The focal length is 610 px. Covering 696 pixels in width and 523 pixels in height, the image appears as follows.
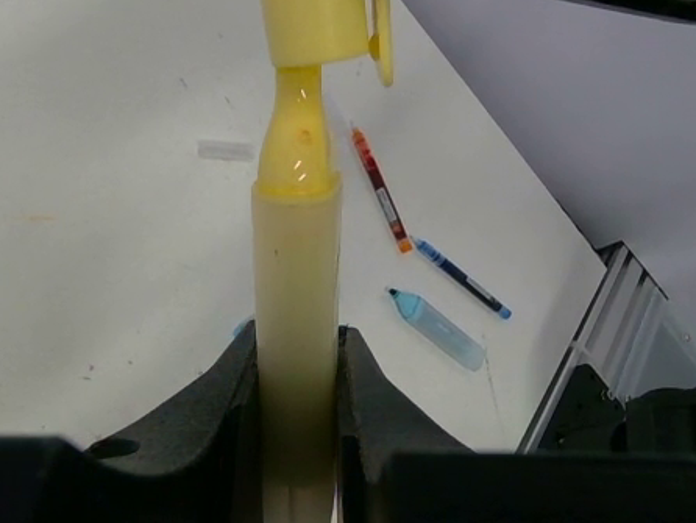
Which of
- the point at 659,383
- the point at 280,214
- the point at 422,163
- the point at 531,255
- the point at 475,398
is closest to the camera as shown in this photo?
the point at 280,214

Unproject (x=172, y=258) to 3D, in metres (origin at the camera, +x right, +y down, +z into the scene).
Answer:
(-0.116, -0.002, 0.401)

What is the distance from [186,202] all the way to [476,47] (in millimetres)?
400

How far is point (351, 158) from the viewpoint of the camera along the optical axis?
1.712ft

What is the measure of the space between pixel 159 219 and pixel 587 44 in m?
0.452

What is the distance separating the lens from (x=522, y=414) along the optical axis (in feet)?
1.769

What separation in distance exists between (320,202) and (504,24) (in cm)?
60.8

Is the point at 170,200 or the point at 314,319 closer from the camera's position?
the point at 314,319

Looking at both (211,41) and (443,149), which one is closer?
(211,41)

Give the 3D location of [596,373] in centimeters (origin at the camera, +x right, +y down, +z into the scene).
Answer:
(24.2, 10.9, 59.8)

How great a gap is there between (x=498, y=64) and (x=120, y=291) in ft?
1.570

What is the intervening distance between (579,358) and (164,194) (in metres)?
0.426

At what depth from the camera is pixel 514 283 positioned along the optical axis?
1.930 feet

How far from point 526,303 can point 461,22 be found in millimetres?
308

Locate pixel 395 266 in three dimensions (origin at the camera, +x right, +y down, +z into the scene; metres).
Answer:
(0.039, 0.004, 0.510)

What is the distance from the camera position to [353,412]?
0.091 meters

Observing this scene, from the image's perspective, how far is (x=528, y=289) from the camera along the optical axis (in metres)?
0.598

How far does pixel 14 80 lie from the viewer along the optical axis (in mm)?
380

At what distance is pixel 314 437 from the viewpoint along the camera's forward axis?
0.081 meters

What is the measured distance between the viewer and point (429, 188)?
565 millimetres

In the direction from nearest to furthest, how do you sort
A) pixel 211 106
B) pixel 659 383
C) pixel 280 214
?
pixel 280 214 → pixel 211 106 → pixel 659 383

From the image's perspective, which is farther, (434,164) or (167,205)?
(434,164)

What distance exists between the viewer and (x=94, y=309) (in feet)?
1.189
